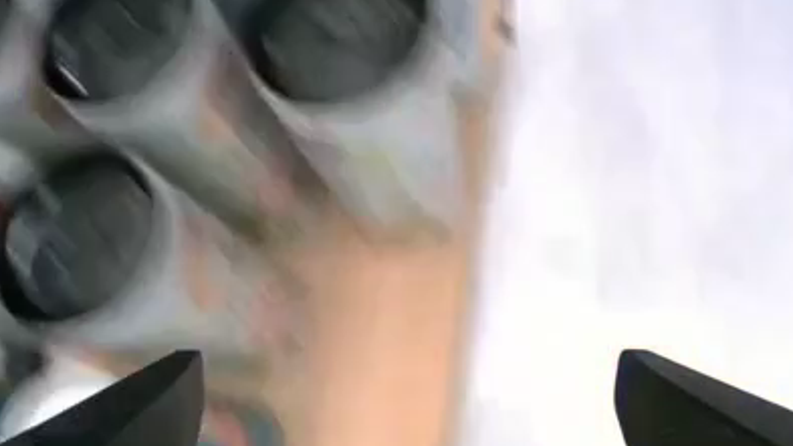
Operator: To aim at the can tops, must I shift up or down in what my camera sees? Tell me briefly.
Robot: Up, in its own frame.
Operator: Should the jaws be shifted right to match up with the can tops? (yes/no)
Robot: no
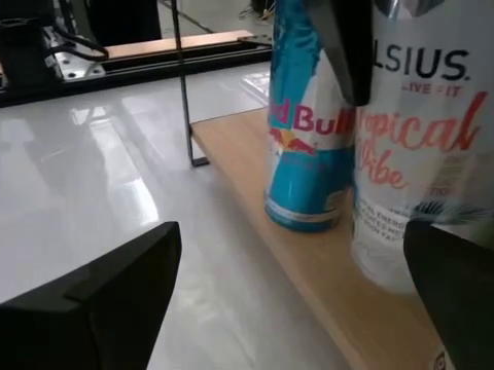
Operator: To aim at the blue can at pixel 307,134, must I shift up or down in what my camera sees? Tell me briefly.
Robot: Up, in its own frame.
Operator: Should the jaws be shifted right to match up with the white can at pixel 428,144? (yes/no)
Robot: yes
